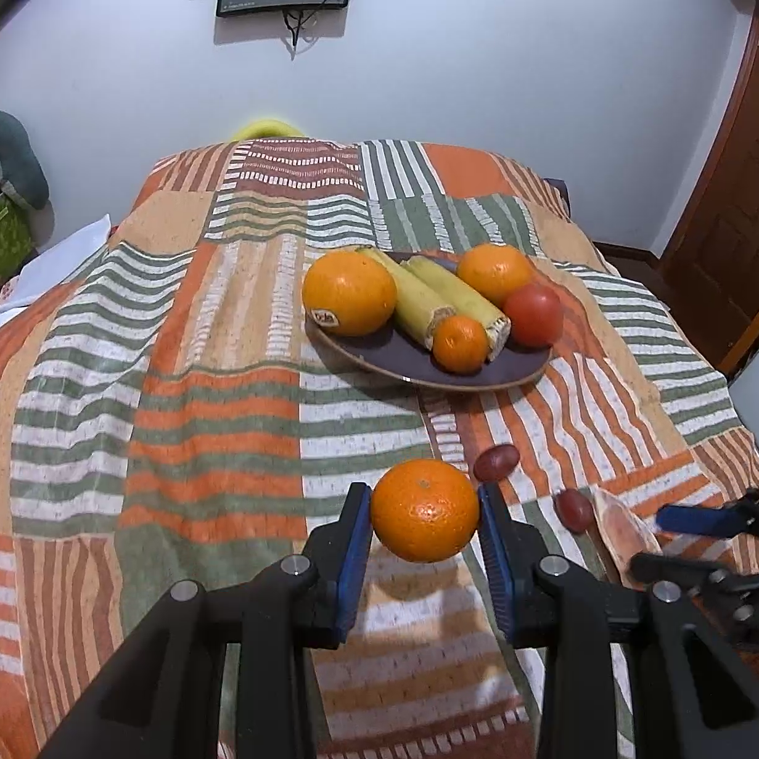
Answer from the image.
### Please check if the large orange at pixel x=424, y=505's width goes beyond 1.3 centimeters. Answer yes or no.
yes

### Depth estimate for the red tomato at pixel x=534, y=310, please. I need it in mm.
267 millimeters

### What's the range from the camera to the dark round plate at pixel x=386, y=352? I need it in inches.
10.1 inches

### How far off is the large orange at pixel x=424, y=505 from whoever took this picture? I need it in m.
0.104 meters

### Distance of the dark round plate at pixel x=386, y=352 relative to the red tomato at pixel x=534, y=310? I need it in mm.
112 millimeters

